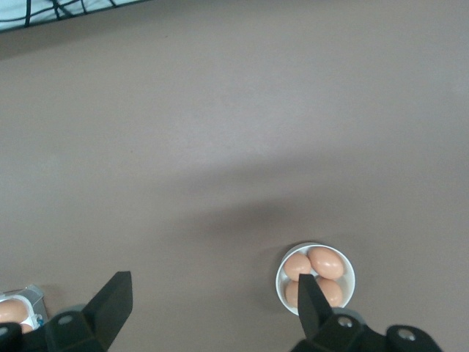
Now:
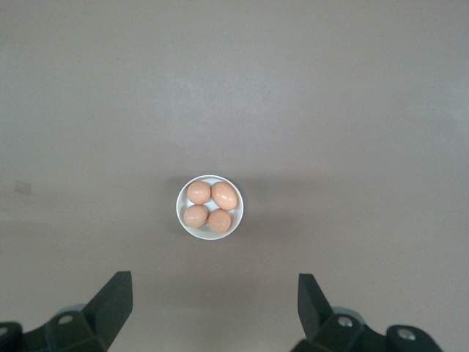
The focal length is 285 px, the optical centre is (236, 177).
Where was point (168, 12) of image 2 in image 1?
[215, 75]
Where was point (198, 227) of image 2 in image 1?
hidden
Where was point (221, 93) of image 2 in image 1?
[294, 146]
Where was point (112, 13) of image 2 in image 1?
[156, 92]
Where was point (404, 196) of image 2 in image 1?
out of view
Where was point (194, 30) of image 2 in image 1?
[248, 86]
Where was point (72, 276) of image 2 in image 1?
out of view
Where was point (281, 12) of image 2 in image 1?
[341, 40]
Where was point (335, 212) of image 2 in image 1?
[457, 248]
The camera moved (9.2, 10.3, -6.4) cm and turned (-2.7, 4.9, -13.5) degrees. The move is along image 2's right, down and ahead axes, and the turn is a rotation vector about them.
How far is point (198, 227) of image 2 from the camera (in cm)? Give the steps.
In image 1: hidden, so can't triangulate
Depth by eye ≈ 52.1 cm
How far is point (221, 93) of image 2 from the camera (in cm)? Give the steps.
In image 1: (294, 146)
Lens distortion: small
Without the rotation = (294, 146) rotated by (2.7, -4.9, 13.5) degrees = (277, 144)
Disparity in x = 277 - 221 = 56 px
Pixels from centre = 277 - 236 = 41 px
Depth = (focal length × move right - pixels from centre × move ahead) / disparity = (285 × 9.2 - 41 × (-6.4)) / 56 = (2622 - (-262.4)) / 56 = 2884.4 / 56 = 51.5 cm
